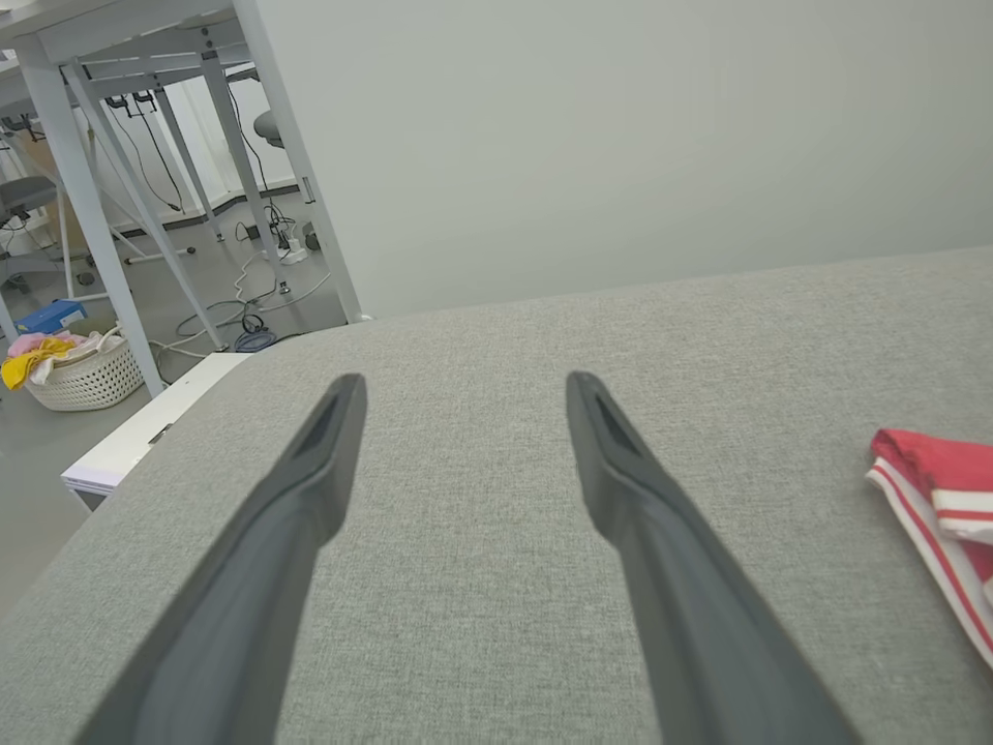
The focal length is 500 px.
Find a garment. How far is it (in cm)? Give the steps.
Location: (14, 370)
Edge pixels: (3, 381), (60, 338)
Apparent size = sqrt((60 - 3)^2 + (381 - 338)^2) = 71 px
Physical size ≈ 16.5 cm
Distance = focal length * physical size / apparent size = 500 * 16.5 / 71 = 116.2 cm
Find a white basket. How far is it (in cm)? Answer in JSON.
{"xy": [93, 381], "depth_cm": 123.2}
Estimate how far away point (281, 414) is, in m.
0.385
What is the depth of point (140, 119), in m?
2.390
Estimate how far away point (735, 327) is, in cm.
33.4
